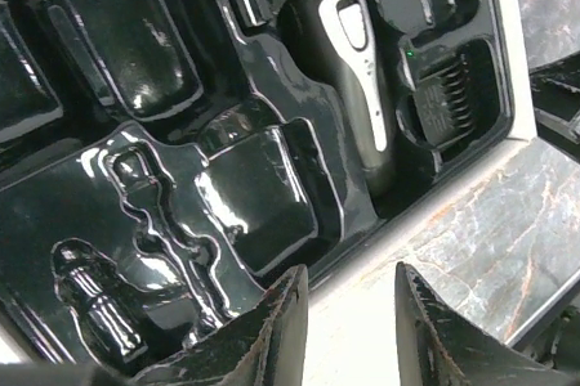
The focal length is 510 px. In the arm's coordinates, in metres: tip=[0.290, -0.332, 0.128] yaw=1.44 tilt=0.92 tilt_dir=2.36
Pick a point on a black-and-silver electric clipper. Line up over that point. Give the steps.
Black-and-silver electric clipper: at (355, 64)
Where the gripper would land: (244, 235)
Error right in the image ≈ 0.054 m
Error up in the image ≈ 0.069 m
Image right, in the arm's axes = (cos(yaw), sin(yaw)) = (cos(1.44), sin(1.44)) = (0.130, 0.991)
Image up, in the arm's axes = (-sin(yaw), cos(yaw)) = (-0.991, 0.130)
Move = error right · image right + error up · image up = 0.054 · (0.130, 0.991) + 0.069 · (-0.991, 0.130) = (-0.061, 0.062) m
Target = tip + move = (0.290, -0.332) + (-0.061, 0.062) = (0.229, -0.270) m
Length of the move = √((-0.061)² + 0.062²) = 0.087 m
Lined up already (within 0.02 m)? 0.087 ≥ 0.02, so no
